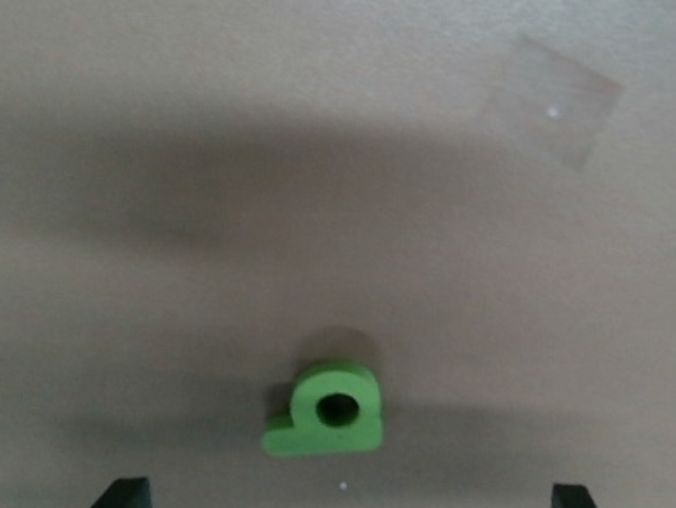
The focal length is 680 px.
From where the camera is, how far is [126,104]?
0.173m

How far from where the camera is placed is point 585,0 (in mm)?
159

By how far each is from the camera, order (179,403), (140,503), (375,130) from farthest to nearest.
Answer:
(179,403), (375,130), (140,503)

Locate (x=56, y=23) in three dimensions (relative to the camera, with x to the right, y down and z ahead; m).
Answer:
(-0.067, -0.056, 0.169)

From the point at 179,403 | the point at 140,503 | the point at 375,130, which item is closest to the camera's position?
the point at 140,503

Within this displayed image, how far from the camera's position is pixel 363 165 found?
0.568 ft

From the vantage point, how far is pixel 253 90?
17.0 centimetres

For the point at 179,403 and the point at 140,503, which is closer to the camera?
the point at 140,503

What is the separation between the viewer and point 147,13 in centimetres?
16.7

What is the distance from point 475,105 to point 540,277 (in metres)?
0.049

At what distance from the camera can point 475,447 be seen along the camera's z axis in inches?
7.58

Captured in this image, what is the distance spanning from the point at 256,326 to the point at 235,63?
6.9 cm

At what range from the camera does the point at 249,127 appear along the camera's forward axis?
173 millimetres

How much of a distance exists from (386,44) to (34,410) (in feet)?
0.455

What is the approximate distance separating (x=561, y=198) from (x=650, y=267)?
0.104 feet

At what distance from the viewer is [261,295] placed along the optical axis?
0.184 metres

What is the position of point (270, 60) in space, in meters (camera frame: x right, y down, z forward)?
(-0.016, -0.047, 0.168)

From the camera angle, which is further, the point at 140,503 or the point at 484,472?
the point at 484,472

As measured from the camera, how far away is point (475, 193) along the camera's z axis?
173mm

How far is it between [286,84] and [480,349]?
0.087 m

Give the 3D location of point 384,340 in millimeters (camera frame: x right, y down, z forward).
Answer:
(13, 24, 186)

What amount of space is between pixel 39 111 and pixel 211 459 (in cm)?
10.4

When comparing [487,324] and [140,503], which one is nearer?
[140,503]
